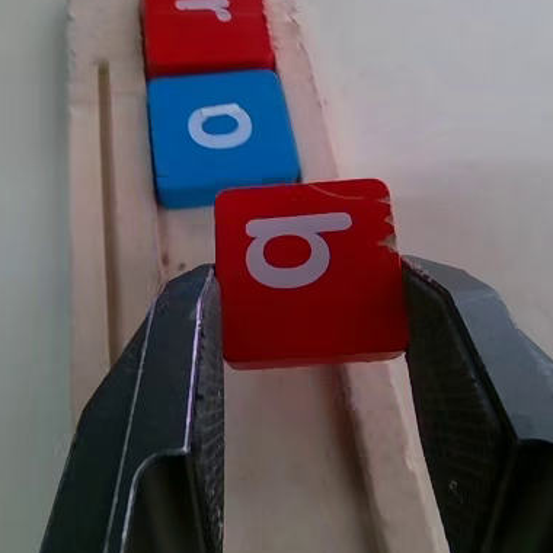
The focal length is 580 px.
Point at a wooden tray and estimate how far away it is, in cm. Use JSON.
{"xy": [331, 510], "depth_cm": 9.9}
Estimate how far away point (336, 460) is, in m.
0.103
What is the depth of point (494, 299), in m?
0.075
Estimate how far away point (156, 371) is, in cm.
6.8
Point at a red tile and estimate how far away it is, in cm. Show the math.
Position in the image: (309, 262)
Edge pixels: (218, 281), (400, 267)
Size in pixels = sqrt((400 - 218)**2 + (281 - 267)**2) = 183 px
Actual size ~ 3.0 cm
Depth = focal length * actual size / size in pixels = 580 * 3.0 / 183 = 9.5 cm
